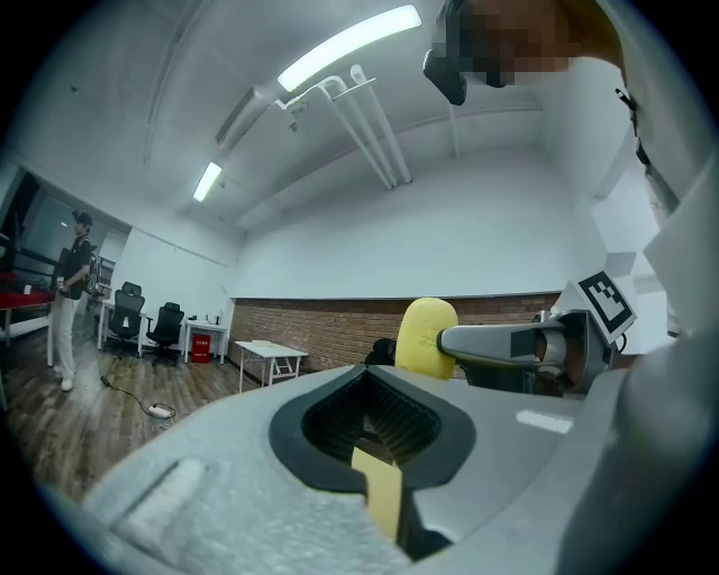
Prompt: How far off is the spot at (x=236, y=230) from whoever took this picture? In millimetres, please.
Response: That's 3634 millimetres.

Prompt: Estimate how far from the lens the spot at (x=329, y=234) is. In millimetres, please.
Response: The spot at (x=329, y=234) sits about 2174 millimetres away.

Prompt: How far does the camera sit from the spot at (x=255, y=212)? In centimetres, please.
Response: Looks like 308.5 centimetres.

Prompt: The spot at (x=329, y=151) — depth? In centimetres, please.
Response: The camera is 188.5 centimetres from the spot at (x=329, y=151).

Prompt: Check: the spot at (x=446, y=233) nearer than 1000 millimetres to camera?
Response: No.

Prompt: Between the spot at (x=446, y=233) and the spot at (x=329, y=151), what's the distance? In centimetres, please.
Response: Roughly 181.4 centimetres.

